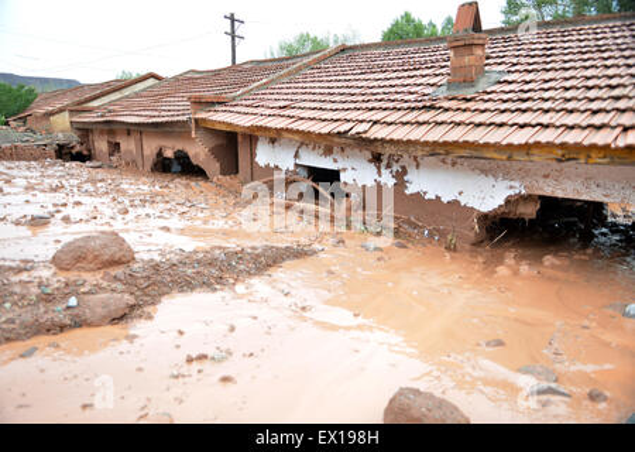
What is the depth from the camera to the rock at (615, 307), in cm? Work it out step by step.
Edge pixels: (604, 305), (624, 309)
Actual size parallel to the image plane ≈ 19.6 cm
Size in the image = √((624 − 604)² + (309 − 305)²) = 20 px
Focal length ≈ 430 px
Depth = focal length × actual size ÷ size in the image = 430 × 19.6 ÷ 20 = 421.4 cm
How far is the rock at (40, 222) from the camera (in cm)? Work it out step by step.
Edge pixels: (28, 222), (50, 222)
Actual size parallel to the image plane ≈ 30.7 cm
Size in the image = 50 − 28 = 22 px
Depth = focal length × actual size ÷ size in the image = 430 × 30.7 ÷ 22 = 600.0 cm
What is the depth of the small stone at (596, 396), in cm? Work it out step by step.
Edge pixels: (587, 392), (607, 400)
Actual size parallel to the image plane ≈ 13.6 cm
Size in the image = √((607 − 587)² + (400 − 392)²) = 22 px
Depth = focal length × actual size ÷ size in the image = 430 × 13.6 ÷ 22 = 265.8 cm
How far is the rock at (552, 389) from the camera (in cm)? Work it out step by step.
Edge pixels: (528, 392), (570, 394)
Actual size parallel to the image plane ≈ 27.7 cm
Size in the image = √((570 − 528)² + (394 − 392)²) = 42 px
Depth = focal length × actual size ÷ size in the image = 430 × 27.7 ÷ 42 = 283.6 cm
